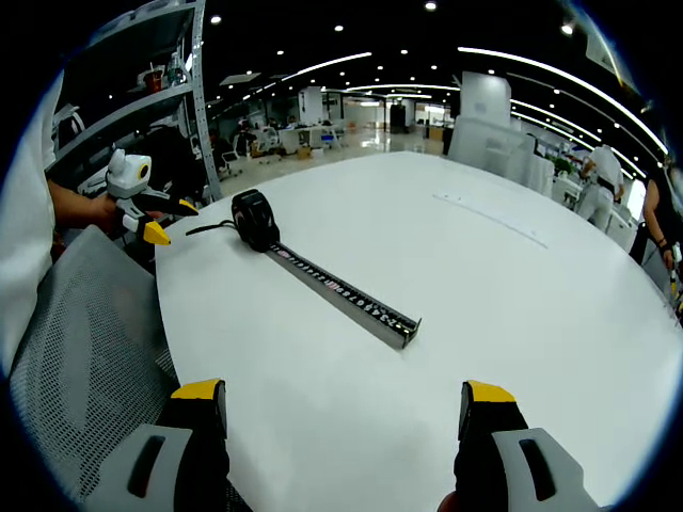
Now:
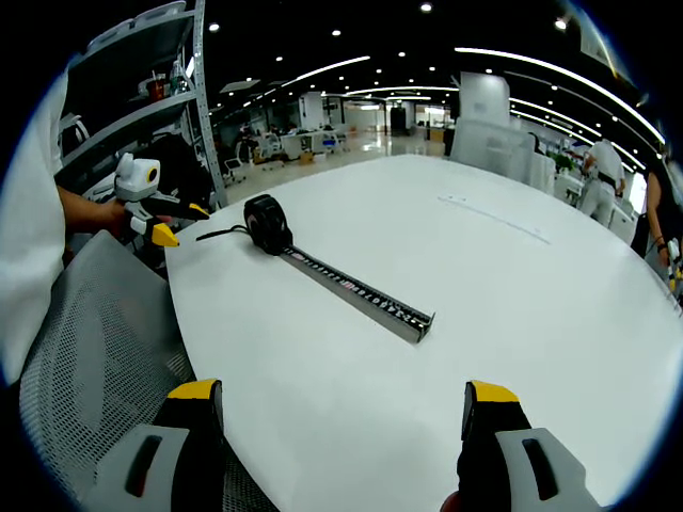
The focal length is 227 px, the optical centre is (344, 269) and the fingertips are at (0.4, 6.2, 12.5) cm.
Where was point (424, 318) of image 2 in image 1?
[410, 323]
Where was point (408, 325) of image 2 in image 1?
[392, 331]
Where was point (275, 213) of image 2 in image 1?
[262, 209]
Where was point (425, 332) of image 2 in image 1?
[410, 338]
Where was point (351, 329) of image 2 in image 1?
[334, 331]
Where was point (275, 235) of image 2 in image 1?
[262, 231]
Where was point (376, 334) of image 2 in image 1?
[361, 337]
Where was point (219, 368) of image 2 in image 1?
[202, 366]
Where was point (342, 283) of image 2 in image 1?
[326, 283]
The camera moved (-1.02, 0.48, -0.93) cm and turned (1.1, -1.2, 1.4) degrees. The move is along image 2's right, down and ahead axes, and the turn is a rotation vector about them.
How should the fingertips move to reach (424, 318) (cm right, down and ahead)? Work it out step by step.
Match in image 1: (410, 323)
Lens distortion: small
Without the rotation = (410, 323) rotated by (-1.1, 1.2, -1.4) degrees = (417, 326)
Shift in y = 326 - 318 = 8 px, too small to triangulate
Depth ≈ 20.3 cm
Right of the camera ≈ 7.6 cm
Down from the camera ≈ 4.7 cm
From the fingertips = (right, down, depth) - fingertips = (7.6, 4.7, 20.3) - (0.4, 6.2, 12.5) = (7.2, -1.5, 7.8) cm
Is that point where the fingertips would close? no
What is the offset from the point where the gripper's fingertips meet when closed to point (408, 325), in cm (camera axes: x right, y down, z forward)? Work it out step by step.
Match in image 1: (392, 331)
Lens distortion: too large to triangulate
Depth ≈ 20.0 cm
Right of the camera ≈ 5.9 cm
Down from the camera ≈ 5.3 cm
From the fingertips = (right, down, depth) - fingertips = (5.9, 5.3, 20.0) - (0.4, 6.2, 12.5) = (5.5, -0.9, 7.5) cm
Is that point where the fingertips would close? no
